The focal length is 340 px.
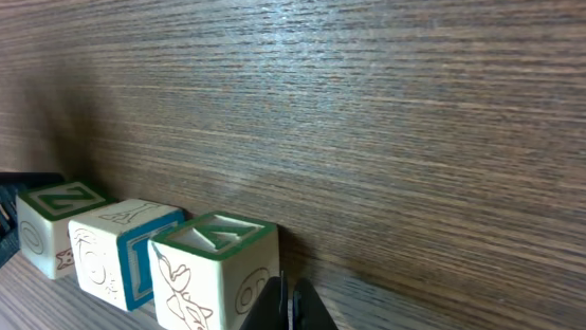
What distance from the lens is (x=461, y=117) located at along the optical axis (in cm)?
8.1

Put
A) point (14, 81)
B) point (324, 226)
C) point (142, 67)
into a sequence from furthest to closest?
1. point (14, 81)
2. point (142, 67)
3. point (324, 226)

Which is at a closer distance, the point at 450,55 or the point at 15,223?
the point at 450,55

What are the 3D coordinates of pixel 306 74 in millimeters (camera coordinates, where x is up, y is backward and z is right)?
(26, -98, 4)

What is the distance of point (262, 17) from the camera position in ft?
0.334

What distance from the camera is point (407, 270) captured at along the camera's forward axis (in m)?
0.094

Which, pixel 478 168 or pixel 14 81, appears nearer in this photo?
pixel 478 168

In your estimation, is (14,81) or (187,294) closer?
(187,294)

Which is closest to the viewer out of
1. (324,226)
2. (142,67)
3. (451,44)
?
(451,44)

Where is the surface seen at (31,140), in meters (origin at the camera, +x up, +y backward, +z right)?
(0.014, -0.192, -0.149)

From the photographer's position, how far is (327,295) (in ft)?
0.360

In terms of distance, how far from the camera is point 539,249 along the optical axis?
3.06 inches

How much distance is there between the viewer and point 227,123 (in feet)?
0.383

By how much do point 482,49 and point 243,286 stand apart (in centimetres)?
8.5

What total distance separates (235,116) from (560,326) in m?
0.103

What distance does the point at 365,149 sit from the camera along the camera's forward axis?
3.70 inches

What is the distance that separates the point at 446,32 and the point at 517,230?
4.8 cm

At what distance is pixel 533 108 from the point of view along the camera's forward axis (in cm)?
7.3

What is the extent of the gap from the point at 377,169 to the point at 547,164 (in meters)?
0.038

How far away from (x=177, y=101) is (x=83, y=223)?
56mm

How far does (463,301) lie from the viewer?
0.088 metres

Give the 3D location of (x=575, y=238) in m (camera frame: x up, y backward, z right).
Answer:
(-0.016, -0.074, 0.061)
